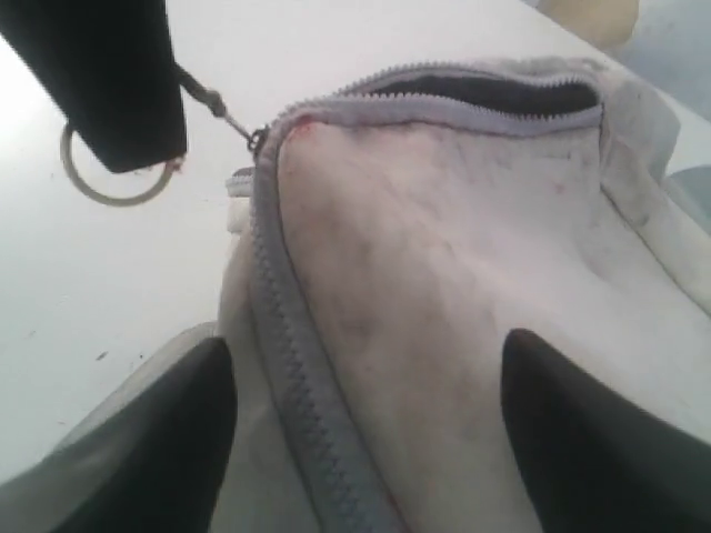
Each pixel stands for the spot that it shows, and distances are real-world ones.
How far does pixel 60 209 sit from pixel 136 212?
40 millimetres

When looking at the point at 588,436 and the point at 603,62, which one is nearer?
the point at 588,436

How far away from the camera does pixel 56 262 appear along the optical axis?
0.950ft

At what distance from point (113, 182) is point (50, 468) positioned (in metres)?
0.29

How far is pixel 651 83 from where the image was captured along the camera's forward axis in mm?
575

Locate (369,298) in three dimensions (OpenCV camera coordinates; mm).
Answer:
(4, 15, 148)

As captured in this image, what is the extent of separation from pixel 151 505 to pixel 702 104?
0.62 metres

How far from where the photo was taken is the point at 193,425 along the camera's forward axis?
0.09 m

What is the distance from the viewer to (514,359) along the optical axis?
10.9cm

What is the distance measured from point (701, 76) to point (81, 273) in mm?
572

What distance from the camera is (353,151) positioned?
0.17 m

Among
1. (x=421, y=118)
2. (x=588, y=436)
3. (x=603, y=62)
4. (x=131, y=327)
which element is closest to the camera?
(x=588, y=436)

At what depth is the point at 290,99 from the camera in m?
0.42

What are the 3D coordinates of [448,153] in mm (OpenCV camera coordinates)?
(35, -33, 202)

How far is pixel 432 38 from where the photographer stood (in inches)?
20.73

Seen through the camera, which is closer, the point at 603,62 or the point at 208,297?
the point at 208,297

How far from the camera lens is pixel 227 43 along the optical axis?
452 mm

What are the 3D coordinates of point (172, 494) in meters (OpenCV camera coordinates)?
(-0.028, 0.039, 0.085)

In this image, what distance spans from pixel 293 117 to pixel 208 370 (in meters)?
0.10

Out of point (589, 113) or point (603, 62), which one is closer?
point (589, 113)

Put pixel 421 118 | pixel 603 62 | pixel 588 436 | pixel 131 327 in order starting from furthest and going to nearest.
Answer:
pixel 603 62 > pixel 131 327 > pixel 421 118 > pixel 588 436

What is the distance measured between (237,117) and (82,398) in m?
0.22

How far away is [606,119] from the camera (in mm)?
271
